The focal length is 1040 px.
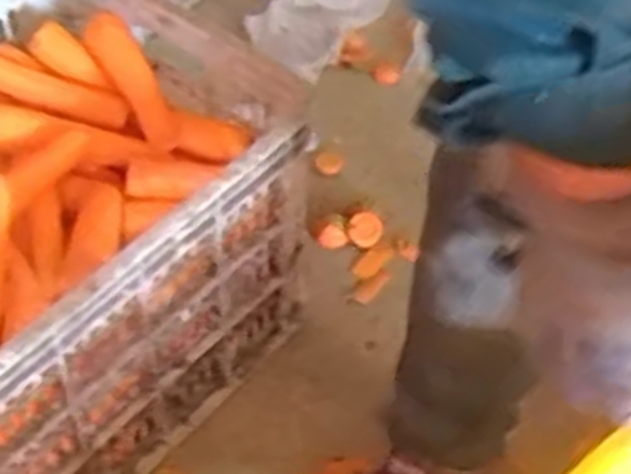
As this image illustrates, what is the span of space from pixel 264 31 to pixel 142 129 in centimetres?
46.4

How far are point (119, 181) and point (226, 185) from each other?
157 mm

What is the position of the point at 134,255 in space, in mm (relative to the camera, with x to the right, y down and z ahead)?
(-131, 13, 743)

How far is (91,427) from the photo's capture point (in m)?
0.844

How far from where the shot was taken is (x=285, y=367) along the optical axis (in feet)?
3.350

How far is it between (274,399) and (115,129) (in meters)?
0.299

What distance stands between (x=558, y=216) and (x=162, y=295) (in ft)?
1.560

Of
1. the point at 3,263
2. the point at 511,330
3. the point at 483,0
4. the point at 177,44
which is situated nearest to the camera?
the point at 483,0

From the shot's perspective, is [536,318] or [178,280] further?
[178,280]

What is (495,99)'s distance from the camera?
0.383m

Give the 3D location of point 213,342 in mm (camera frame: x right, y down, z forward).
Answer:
(-92, 94, 927)

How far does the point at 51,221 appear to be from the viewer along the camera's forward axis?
860mm

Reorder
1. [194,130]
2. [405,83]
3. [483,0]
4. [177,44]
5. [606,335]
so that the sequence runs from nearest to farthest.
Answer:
[483,0]
[606,335]
[194,130]
[177,44]
[405,83]

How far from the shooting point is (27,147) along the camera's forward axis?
918 millimetres

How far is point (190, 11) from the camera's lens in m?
1.390

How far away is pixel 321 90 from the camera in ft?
4.178

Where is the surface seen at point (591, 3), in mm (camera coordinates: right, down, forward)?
(89, -75, 351)

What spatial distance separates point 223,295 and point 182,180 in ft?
0.350

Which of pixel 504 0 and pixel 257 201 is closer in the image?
pixel 504 0

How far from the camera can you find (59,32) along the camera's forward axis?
99.0cm

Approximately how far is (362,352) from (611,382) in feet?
2.051

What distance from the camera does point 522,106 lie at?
38.2 cm

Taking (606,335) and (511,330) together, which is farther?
(511,330)
